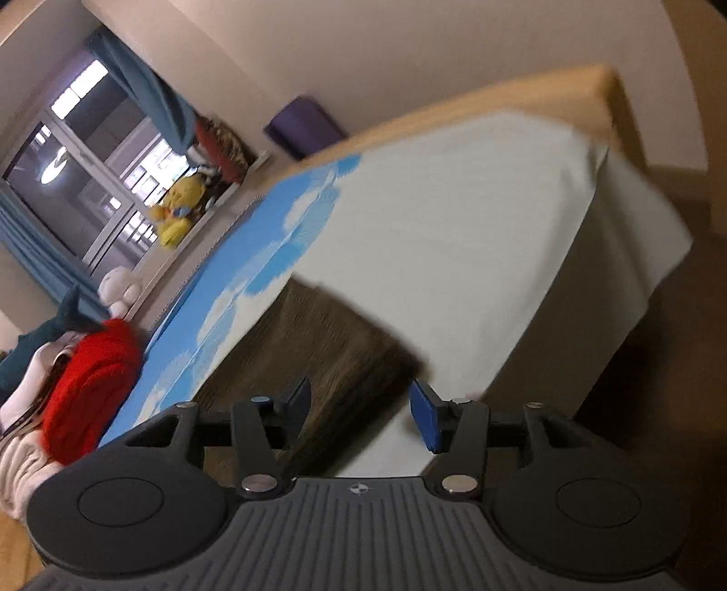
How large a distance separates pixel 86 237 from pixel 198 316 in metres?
1.956

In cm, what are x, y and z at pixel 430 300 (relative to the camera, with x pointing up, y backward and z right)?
(0.5, -23.4, 4.8)

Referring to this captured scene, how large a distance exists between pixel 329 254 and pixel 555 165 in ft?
0.903

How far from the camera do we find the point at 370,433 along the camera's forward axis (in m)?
0.190

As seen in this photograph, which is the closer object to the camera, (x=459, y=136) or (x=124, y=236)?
(x=459, y=136)

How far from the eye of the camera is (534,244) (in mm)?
196

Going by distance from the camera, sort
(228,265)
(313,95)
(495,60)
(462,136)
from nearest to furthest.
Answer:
(462,136)
(495,60)
(228,265)
(313,95)

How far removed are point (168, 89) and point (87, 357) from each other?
1673 millimetres

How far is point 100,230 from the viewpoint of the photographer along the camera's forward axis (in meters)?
1.829

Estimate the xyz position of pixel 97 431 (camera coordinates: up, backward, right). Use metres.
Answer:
(-0.443, -0.868, -0.942)

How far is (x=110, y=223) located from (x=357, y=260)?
7.781 ft

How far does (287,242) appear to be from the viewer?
0.575 m

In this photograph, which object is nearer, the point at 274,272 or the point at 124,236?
the point at 274,272

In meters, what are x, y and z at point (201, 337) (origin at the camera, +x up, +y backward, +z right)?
(-0.058, -0.595, -0.307)

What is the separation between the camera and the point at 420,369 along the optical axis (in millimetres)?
200

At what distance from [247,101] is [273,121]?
1.056 feet

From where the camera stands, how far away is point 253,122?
4.422ft

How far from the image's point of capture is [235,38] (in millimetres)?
1051

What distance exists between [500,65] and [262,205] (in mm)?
869

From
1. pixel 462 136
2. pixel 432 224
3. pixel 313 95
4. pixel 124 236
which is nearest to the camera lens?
pixel 432 224

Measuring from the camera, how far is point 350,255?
14.55 inches

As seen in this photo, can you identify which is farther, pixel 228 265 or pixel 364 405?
pixel 228 265

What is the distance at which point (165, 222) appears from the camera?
1425mm
